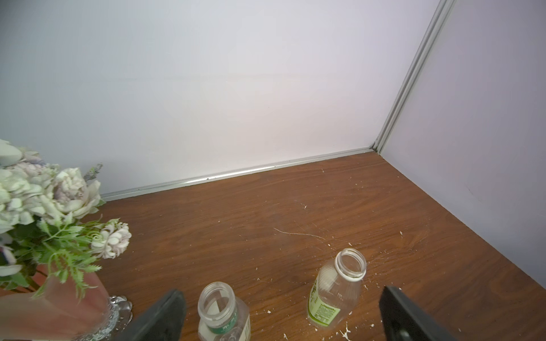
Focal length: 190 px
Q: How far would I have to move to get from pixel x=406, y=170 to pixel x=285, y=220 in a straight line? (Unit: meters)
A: 0.561 meters.
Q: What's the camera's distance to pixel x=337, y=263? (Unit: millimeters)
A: 263 millimeters.
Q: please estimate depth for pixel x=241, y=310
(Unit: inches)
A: 10.3 inches.
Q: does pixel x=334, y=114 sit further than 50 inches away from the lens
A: No.
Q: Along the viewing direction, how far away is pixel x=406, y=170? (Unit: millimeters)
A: 762 millimeters.
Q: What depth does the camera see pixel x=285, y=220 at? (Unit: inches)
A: 21.5 inches.
